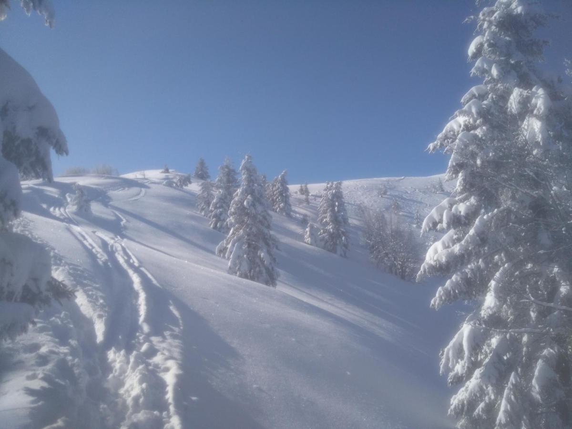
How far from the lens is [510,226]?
7.62 m

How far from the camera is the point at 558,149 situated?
649 cm

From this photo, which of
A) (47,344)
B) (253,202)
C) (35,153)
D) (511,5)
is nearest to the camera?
(35,153)

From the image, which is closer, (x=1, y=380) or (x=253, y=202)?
(x=1, y=380)

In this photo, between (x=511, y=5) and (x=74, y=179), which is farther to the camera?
(x=74, y=179)

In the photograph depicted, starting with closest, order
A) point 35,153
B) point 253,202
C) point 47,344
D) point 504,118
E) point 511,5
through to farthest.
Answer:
point 35,153 → point 47,344 → point 504,118 → point 511,5 → point 253,202

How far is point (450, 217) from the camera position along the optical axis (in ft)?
28.0

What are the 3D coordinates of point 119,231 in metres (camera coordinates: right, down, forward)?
(-14.65, 1.49, 29.56)

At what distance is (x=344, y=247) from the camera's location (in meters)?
43.2

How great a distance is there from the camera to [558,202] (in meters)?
5.68

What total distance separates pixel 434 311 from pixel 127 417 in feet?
92.8

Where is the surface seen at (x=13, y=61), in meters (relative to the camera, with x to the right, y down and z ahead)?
(-3.41, -1.92, 4.20)

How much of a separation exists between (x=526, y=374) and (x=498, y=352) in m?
0.62

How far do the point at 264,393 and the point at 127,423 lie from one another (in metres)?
2.45

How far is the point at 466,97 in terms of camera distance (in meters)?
8.92

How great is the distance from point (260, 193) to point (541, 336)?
17348mm

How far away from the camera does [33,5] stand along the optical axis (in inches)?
183

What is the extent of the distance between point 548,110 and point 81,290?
11.8 m

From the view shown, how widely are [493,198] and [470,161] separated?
164 centimetres

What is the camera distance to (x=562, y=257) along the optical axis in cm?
644

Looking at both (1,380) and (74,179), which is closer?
(1,380)

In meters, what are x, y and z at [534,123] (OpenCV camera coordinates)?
(5.35, -1.97, 7.24)

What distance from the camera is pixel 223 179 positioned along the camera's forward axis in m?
37.7
